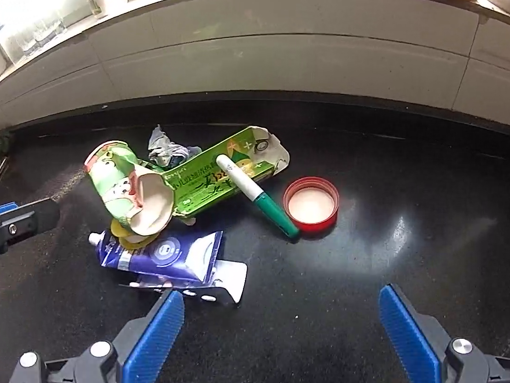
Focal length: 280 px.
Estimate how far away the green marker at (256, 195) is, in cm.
25.5
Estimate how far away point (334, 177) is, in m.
0.28
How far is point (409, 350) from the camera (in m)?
0.08
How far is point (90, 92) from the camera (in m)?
0.34
